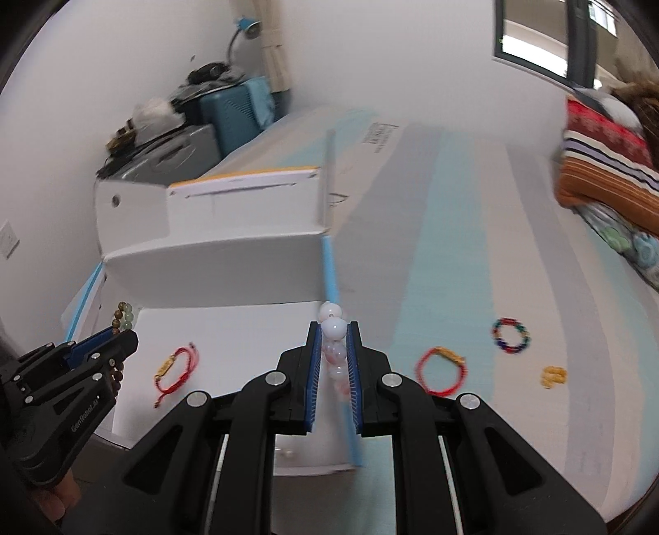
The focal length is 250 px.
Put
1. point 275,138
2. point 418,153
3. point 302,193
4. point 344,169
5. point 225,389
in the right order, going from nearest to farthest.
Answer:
point 225,389
point 302,193
point 344,169
point 418,153
point 275,138

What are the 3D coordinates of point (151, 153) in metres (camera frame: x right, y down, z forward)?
(-0.599, -0.373, 0.600)

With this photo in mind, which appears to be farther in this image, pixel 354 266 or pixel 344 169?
pixel 344 169

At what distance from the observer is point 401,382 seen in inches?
2.89

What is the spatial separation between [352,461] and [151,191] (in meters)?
0.535

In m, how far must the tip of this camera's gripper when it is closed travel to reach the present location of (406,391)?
0.064

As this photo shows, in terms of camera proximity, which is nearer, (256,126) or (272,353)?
(272,353)

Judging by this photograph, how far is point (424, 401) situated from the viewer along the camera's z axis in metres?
0.063

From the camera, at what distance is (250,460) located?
4.2 cm

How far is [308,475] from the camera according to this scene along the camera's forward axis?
12.2cm

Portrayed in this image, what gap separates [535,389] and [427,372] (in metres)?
0.169

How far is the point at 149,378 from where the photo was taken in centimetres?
25.6

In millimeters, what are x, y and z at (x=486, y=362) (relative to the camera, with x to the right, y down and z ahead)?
(197, 124, 276)

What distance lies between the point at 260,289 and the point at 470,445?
316 millimetres

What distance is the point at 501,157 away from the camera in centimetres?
76.6

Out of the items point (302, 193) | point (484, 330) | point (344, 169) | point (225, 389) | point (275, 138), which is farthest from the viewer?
point (275, 138)

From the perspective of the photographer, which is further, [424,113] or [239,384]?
[424,113]

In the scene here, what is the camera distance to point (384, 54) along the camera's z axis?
0.798 meters

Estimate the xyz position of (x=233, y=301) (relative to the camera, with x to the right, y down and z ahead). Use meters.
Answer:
(-0.147, 0.047, 0.341)

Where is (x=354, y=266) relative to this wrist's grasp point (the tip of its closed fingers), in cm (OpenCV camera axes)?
(2.8, -4.0, 27.7)

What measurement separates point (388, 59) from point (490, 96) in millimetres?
472

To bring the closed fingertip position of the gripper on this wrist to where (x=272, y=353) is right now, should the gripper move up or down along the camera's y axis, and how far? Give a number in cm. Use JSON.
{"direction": "down", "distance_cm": 7.0}

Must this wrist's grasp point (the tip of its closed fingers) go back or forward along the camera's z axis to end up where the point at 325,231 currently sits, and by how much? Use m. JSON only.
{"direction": "forward", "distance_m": 0.147}

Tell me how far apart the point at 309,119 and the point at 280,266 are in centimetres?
92.6

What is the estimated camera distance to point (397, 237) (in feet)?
1.517

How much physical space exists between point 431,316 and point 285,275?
20.5 centimetres

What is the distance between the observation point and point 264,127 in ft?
3.309
